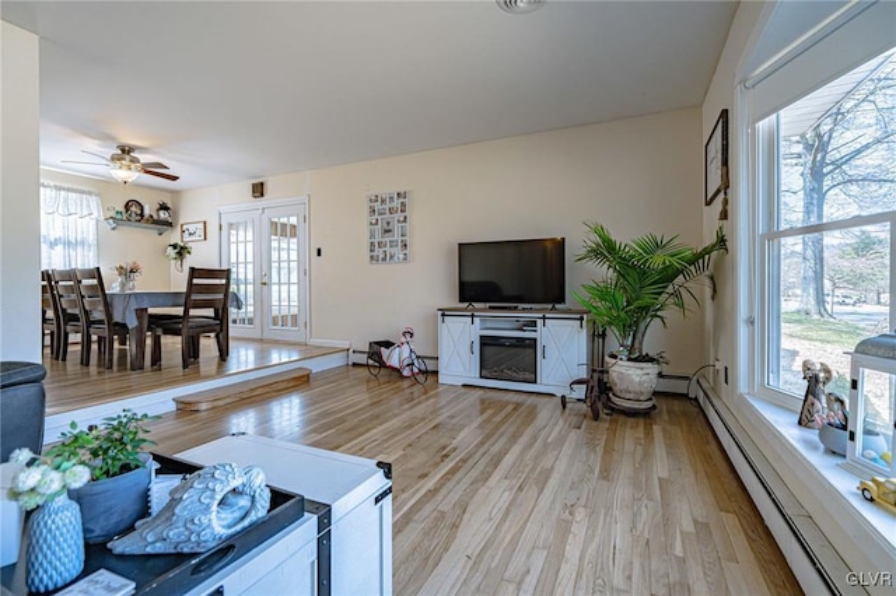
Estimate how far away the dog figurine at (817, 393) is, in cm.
164.8
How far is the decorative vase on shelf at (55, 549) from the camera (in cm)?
64.2
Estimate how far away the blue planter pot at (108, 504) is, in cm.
77.1
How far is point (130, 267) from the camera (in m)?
4.393
